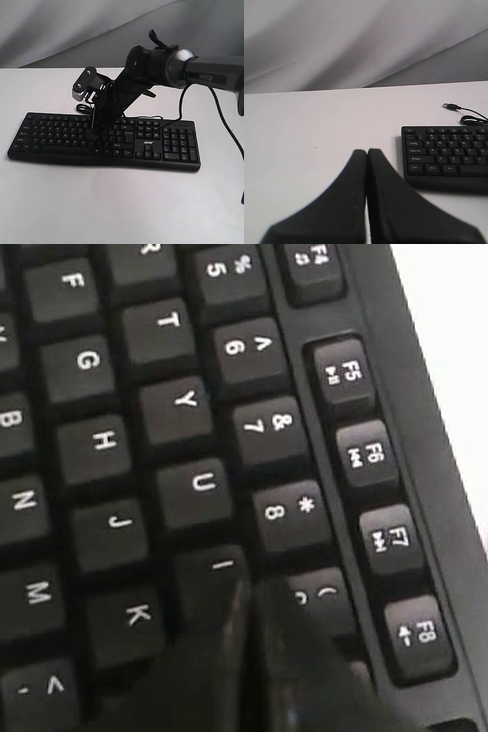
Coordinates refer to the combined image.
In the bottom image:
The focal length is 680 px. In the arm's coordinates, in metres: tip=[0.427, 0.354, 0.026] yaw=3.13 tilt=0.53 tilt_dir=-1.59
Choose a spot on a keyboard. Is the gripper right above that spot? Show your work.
Keyboard: pixel (78, 378)
Where the gripper would land: (247, 657)
Offset right in the picture ≈ -0.037 m
Offset up in the picture ≈ 0.058 m
Picture right, in the arm's axes = (cos(yaw), sin(yaw)) = (cos(3.13), sin(3.13)) = (-1.000, 0.012)
Picture up, in the arm's axes = (-sin(yaw), cos(yaw)) = (-0.012, -1.000)
Move = offset right · picture right + offset up · picture up = -0.037 · (-1.000, 0.012) + 0.058 · (-0.012, -1.000) = (0.036, -0.058) m
New position = tip + move = (0.427, 0.354) + (0.036, -0.058) = (0.463, 0.296) m
Length of the move = √(0.036² + (-0.058)²) = 0.068 m
Lined up (within 0.02 m)? 0.068 ≥ 0.02, so no
